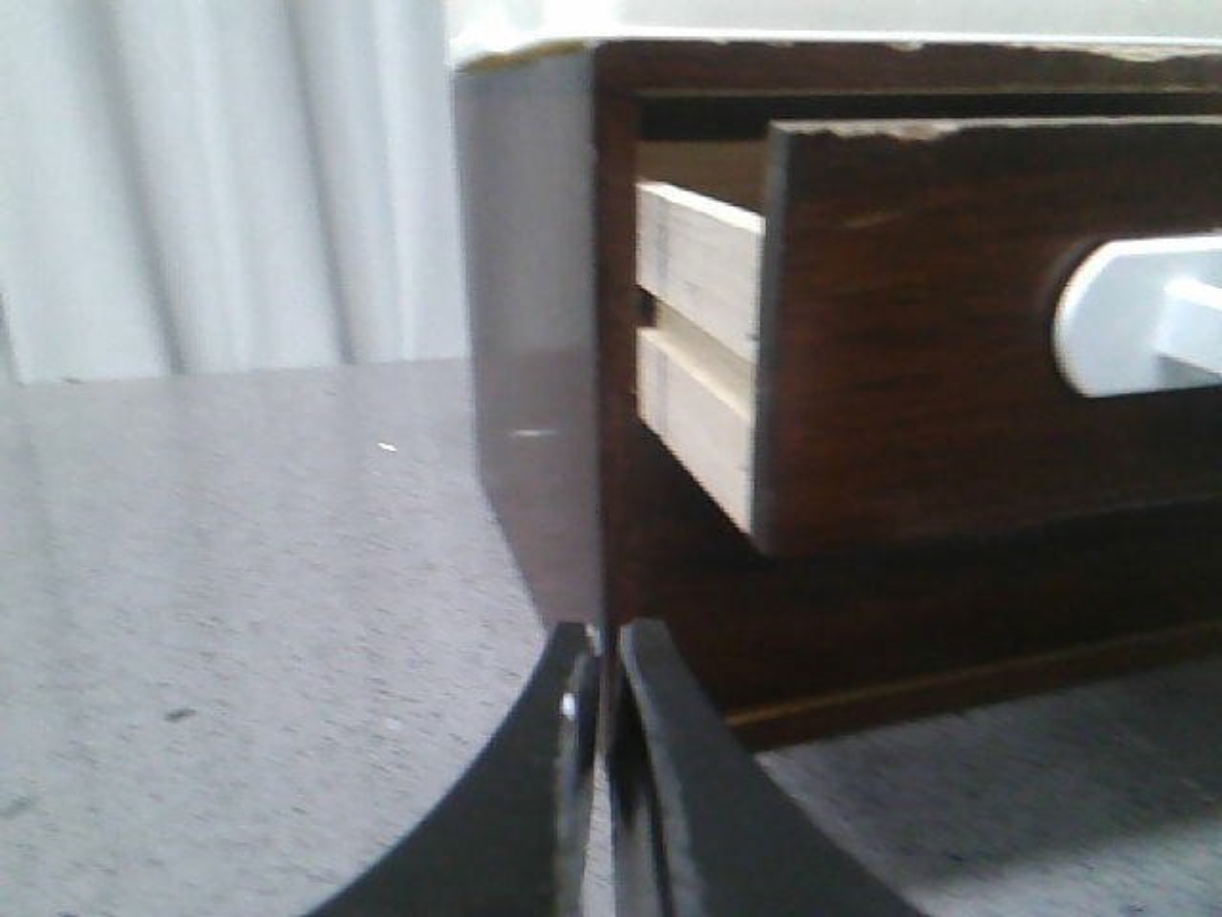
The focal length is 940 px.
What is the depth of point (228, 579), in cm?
41.0
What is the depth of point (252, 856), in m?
0.261
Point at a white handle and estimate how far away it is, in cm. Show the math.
Location: (1137, 316)
Opposite edges: (1133, 239), (1143, 392)
Size in pixels = √((1143 - 1133)² + (392 - 239)²) = 153 px
True size ≈ 2.9 cm
Distance = focal length · true size / size in pixels = 940 · 2.9 / 153 = 17.8 cm
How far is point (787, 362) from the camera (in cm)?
16.4
